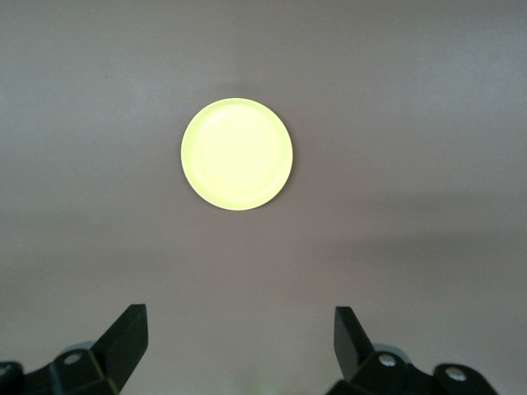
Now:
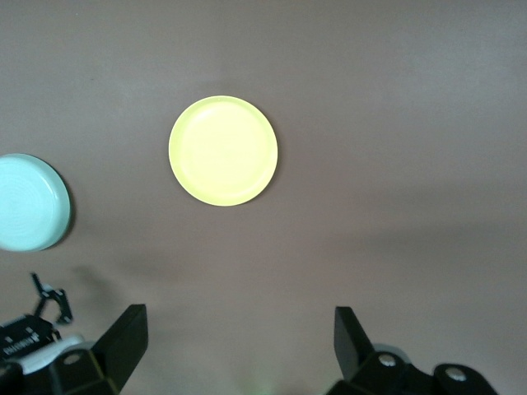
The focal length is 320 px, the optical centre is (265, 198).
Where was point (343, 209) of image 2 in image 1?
[356, 217]
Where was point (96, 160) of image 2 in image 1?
[106, 159]
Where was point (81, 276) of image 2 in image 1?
[85, 277]
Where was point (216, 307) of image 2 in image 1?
[223, 312]
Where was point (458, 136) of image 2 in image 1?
[475, 146]
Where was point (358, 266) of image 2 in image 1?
[369, 274]
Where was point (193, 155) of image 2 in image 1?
[206, 158]
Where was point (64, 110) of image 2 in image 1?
[75, 107]
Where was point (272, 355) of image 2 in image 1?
[278, 363]
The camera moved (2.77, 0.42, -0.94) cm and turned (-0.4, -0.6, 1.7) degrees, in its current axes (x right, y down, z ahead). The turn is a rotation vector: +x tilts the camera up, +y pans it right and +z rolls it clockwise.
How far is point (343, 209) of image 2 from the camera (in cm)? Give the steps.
In image 1: (356, 217)
Lens distortion: small
Without the rotation = (356, 217) rotated by (0.4, 0.6, -1.7) degrees = (360, 212)
Disparity in x = 360 - 343 = 17 px
Pixels from centre = 360 - 265 = 95 px
Depth = (focal length * move right - pixels from centre * move ahead) / disparity = (320 * 2.77 - 95 * (-0.94)) / 17 = (886.4 - (-89.3)) / 17 = 975.7 / 17 = 57.4 cm
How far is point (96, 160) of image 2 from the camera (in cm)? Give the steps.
In image 1: (106, 159)
Lens distortion: small
Without the rotation = (106, 159) rotated by (0.4, 0.6, -1.7) degrees = (109, 162)
Disparity in x = 109 - 96 = 13 px
Pixels from centre = 109 - 265 = -156 px
Depth = (focal length * move right - pixels from centre * move ahead) / disparity = (320 * 2.77 - (-156) * (-0.94)) / 13 = (886.4 - 146.64) / 13 = 739.76 / 13 = 56.9 cm
